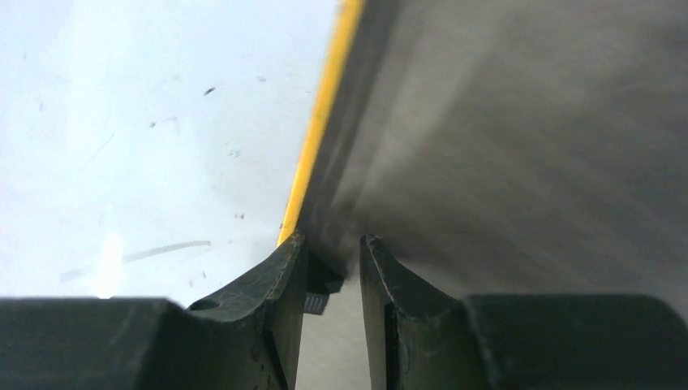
Of the surface at (473,236) and the surface at (304,91), the camera is closer to the surface at (473,236).
Weighing the surface at (447,39) against the surface at (61,188) for camera distance, the nearer is the surface at (447,39).
The z-distance from the camera to the surface at (564,143) is 98 mm.
